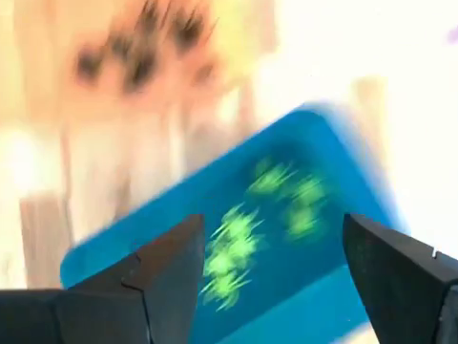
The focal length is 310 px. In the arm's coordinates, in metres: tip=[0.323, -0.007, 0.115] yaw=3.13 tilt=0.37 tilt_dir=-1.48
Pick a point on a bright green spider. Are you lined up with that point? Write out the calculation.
Bright green spider: pixel (301, 215)
Going straight down, the gripper lands at: (270, 198)
Offset right in the image ≈ 0.024 m
Offset up in the image ≈ -0.014 m
Image right, in the arm's axes = (cos(yaw), sin(yaw)) = (cos(3.13), sin(3.13)) = (-1.000, 0.012)
Image up, in the arm's axes = (-sin(yaw), cos(yaw)) = (-0.012, -1.000)
Move = offset right * image right + offset up * image up = 0.024 * (-1.000, 0.012) + (-0.014) * (-0.012, -1.000) = (-0.024, 0.014) m
Target = tip + move = (0.323, -0.007) + (-0.024, 0.014) = (0.299, 0.007) m
Length of the move = sqrt((-0.024)^2 + 0.014^2) = 0.028 m
Lined up (within 0.02 m)? 0.028 >= 0.02, so no
